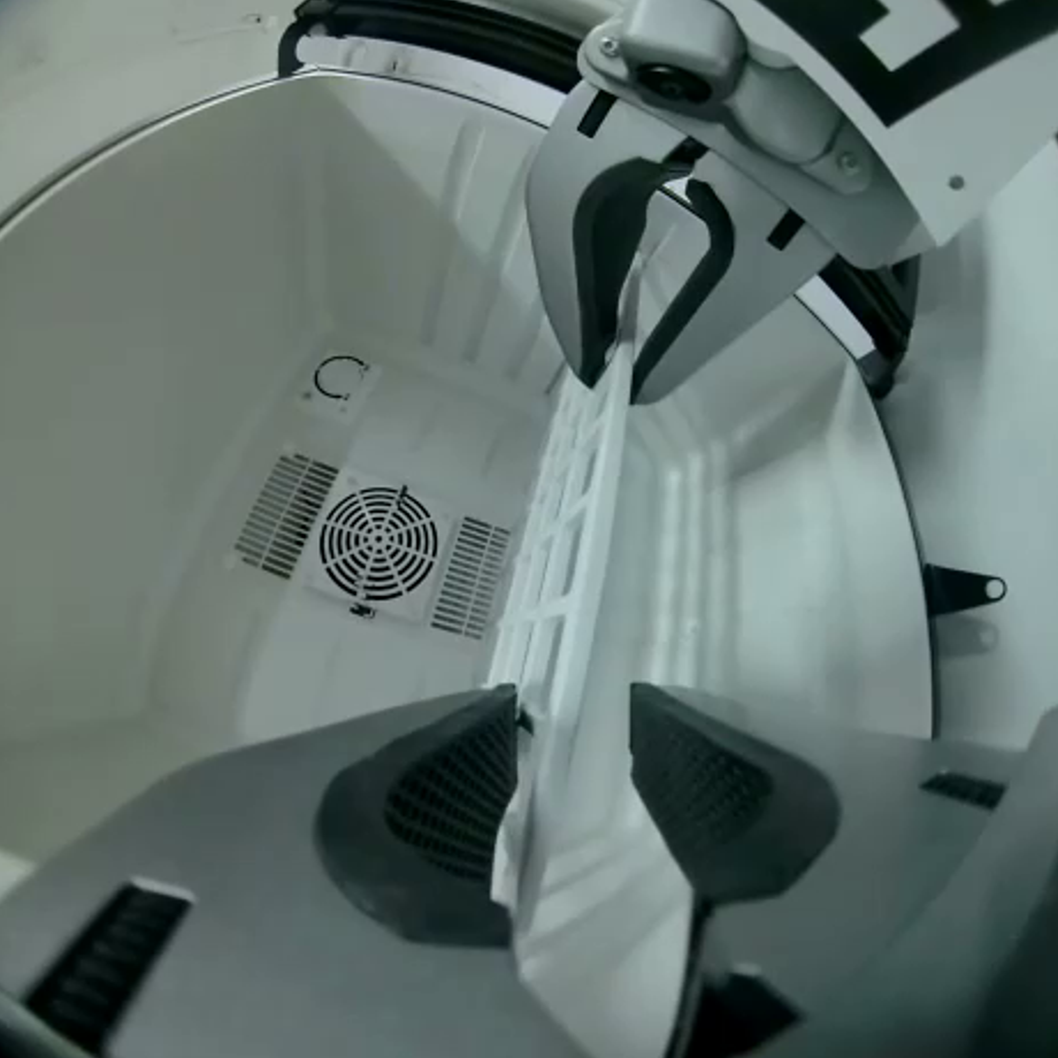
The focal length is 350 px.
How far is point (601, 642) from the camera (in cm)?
28.5
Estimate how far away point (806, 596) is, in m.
0.20
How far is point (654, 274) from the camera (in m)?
0.20
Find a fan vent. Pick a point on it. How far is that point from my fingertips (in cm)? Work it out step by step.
Where the fingertips would meet: at (594, 673), depth ≈ 11.0 cm
Fan vent: at (472, 571), depth ≈ 25.2 cm
Ahead = object depth − fingertip depth = 25.2 − 11.0 = 14.2 cm
Right of the fingertips ≈ -8.2 cm
Down from the fingertips ≈ -1.1 cm
Straight-line distance = √(ahead² + right² + down²) = √(14.2² + (-8.2)² + (-1.1)²) = 16.4 cm
